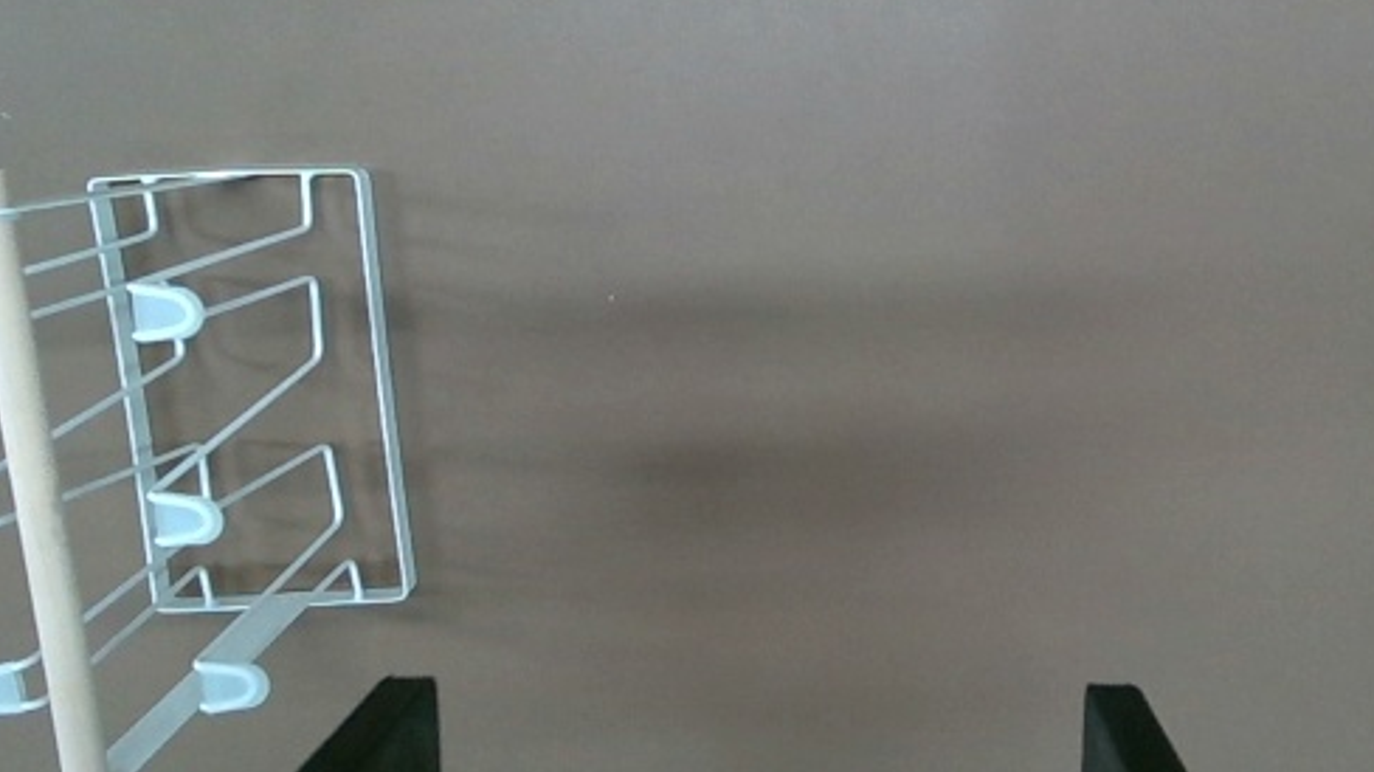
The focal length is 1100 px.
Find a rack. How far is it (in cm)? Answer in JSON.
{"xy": [243, 415], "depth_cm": 50.8}
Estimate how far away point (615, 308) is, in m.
0.55
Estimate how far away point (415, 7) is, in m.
0.52
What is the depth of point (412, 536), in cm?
57.1
